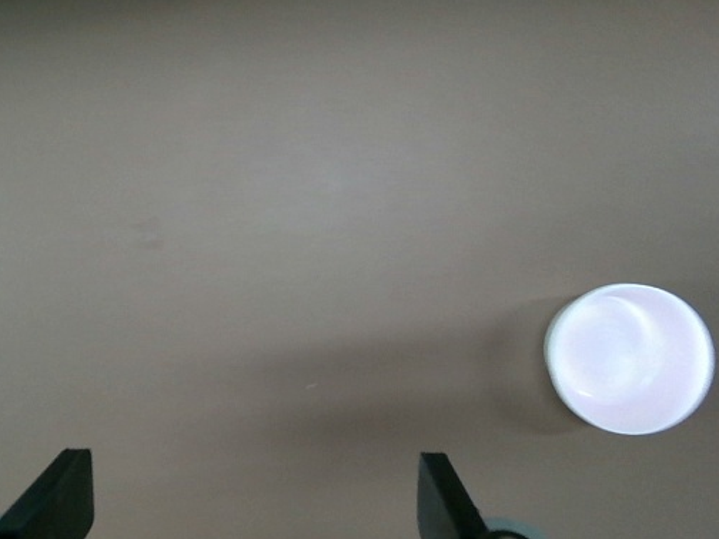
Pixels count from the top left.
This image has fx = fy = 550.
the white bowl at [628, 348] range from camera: 18.4 in
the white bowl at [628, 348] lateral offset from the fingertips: right 11.7 in
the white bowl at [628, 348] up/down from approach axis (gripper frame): down 1.8 in
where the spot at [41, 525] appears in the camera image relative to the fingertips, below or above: below
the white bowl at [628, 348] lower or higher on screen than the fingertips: higher
